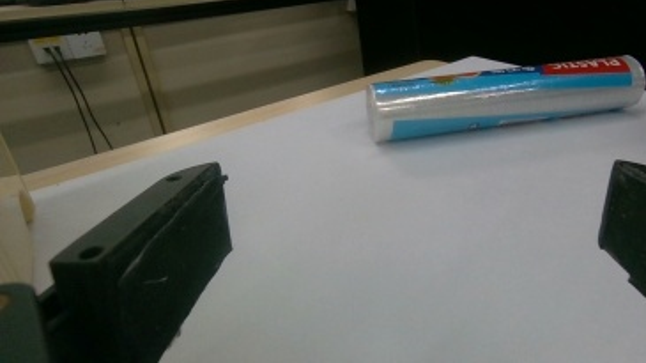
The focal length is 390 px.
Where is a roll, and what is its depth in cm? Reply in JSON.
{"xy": [505, 96], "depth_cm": 38.4}
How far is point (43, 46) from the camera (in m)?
1.07
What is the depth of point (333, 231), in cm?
27.2
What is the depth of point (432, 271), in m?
0.23
